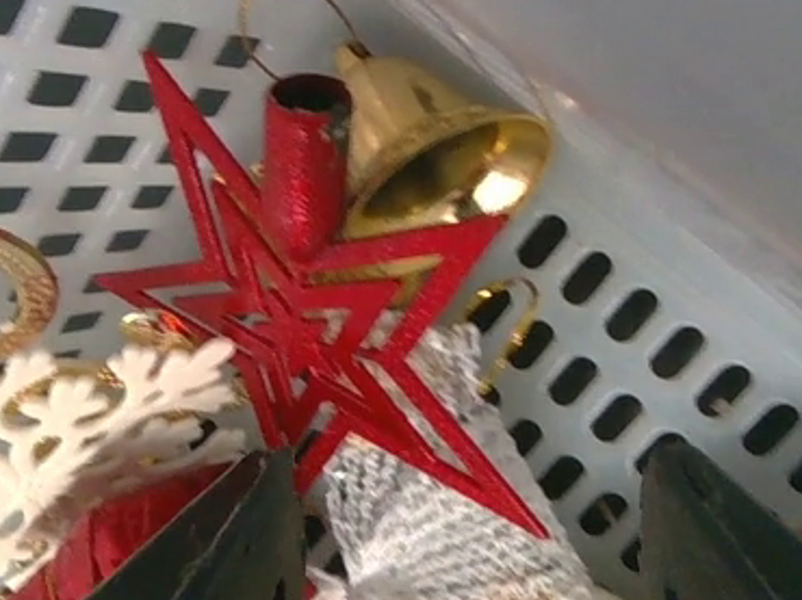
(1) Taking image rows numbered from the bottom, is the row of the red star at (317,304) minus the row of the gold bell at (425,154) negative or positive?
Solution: negative
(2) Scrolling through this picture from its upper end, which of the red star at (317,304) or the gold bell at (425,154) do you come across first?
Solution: the gold bell
